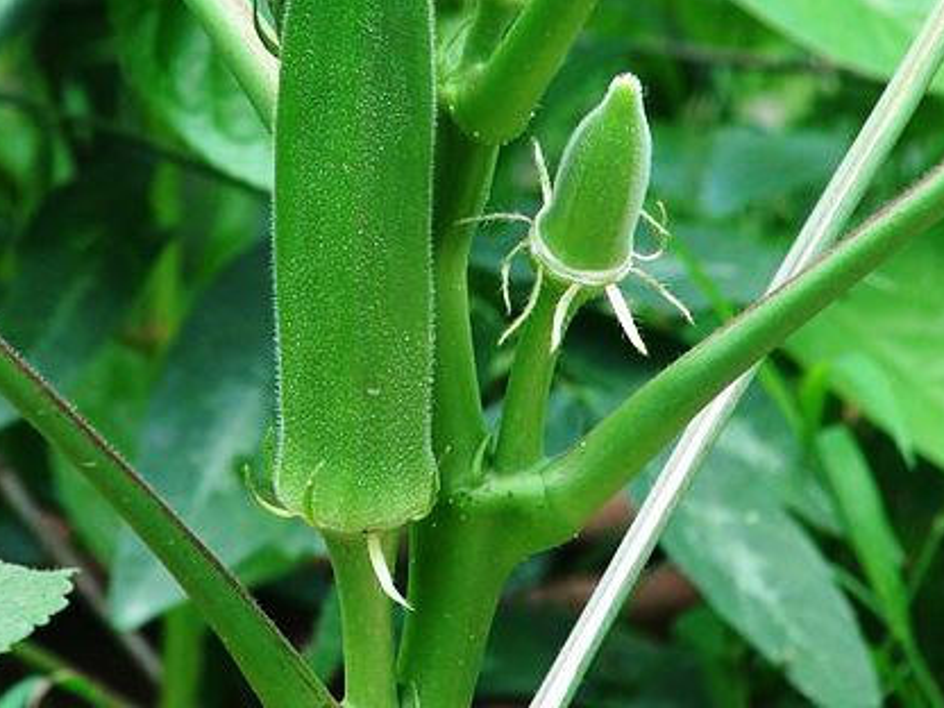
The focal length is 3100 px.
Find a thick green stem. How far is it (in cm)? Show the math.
Position in the image: (452, 298)
Opposite edges: (452, 484), (457, 130)
Apparent size = √((457 - 452)² + (484 - 130)²) = 354 px
Physical size ≈ 5.8 cm
Distance = focal length · physical size / apparent size = 3100 · 5.8 / 354 = 50.8 cm
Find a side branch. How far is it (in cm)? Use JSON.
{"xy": [734, 355], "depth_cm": 47.8}
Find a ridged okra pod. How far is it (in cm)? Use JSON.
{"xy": [357, 178], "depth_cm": 47.9}
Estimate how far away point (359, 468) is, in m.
0.49
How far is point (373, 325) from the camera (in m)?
0.48
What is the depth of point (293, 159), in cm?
48.3
